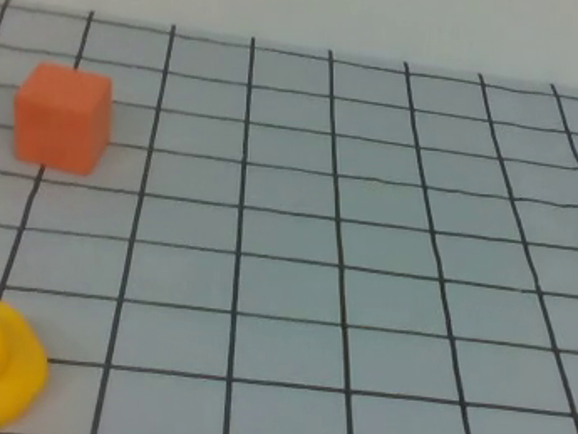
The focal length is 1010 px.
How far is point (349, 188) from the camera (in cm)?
53.5
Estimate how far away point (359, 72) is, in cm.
63.7
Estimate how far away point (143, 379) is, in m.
0.402
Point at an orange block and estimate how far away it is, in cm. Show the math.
Pixel: (61, 104)
Edges: (49, 167), (74, 69)
Apparent span = √((74 − 49)² + (167 − 69)²) = 101 px
Real span ≈ 5.0 cm
Depth = focal length × real span / apparent span = 1010 × 5.0 / 101 = 50.0 cm
